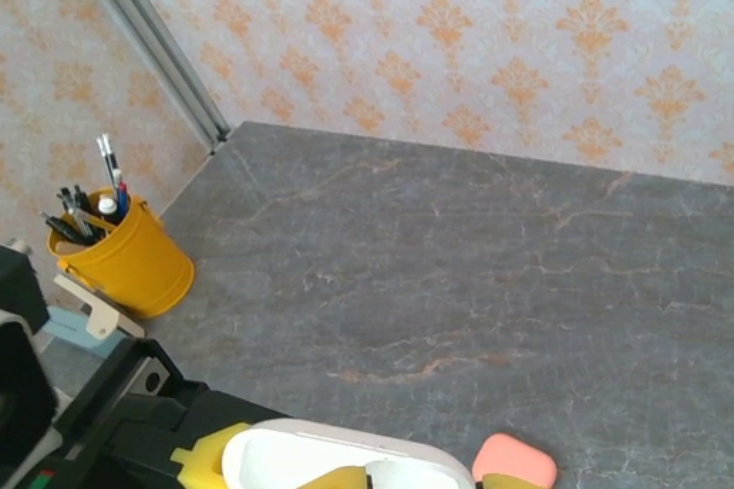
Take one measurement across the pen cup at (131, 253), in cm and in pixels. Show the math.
True size ≈ 9.3 cm
Endpoints: (89, 286), (162, 230)
Apparent size = √((162 - 89)² + (286 - 230)²) = 92 px
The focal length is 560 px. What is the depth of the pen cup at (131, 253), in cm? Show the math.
Depth = focal length × true size / apparent size = 560 × 9.3 / 92 = 56.6 cm
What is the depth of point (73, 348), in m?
0.626
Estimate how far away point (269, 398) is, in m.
0.524
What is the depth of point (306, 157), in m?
0.730
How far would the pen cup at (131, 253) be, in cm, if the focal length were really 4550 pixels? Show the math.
Depth = focal length × true size / apparent size = 4550 × 9.3 / 92 = 459.9 cm
